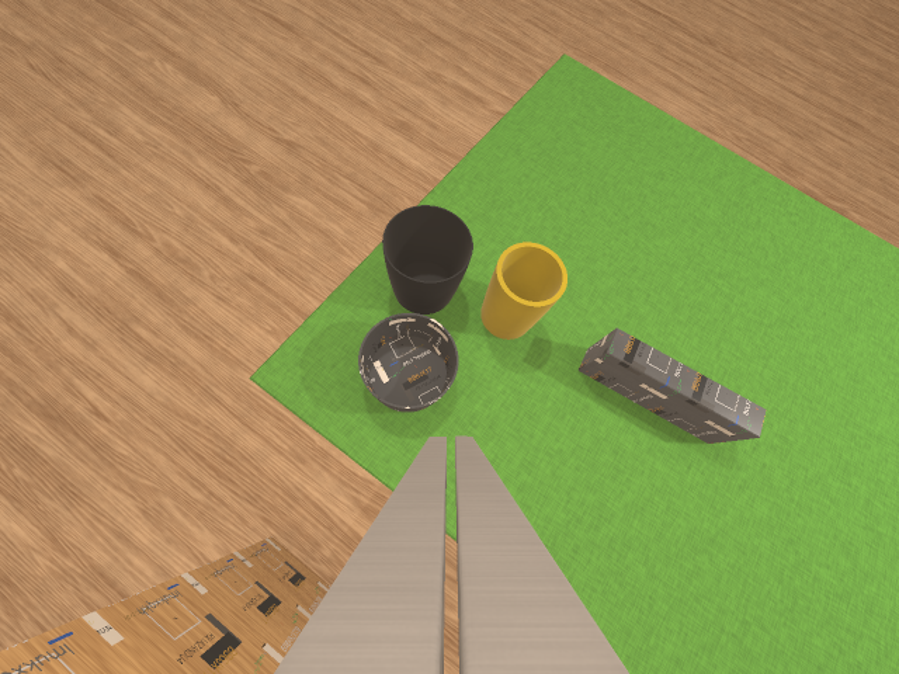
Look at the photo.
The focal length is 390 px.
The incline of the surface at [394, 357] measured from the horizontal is 0 degrees.
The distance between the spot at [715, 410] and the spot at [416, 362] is 0.285 m.
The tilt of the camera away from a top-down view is 21 degrees.
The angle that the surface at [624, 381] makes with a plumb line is 0 degrees.
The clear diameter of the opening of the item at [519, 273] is 0.056 m.
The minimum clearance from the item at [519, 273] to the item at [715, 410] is 0.065 m.
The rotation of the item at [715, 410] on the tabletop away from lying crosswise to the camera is 30 degrees.
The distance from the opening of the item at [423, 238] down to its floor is 0.087 m.
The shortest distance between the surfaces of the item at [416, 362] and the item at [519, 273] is 0.051 m.
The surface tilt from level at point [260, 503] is 0 degrees.
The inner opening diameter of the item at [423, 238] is 0.081 m.
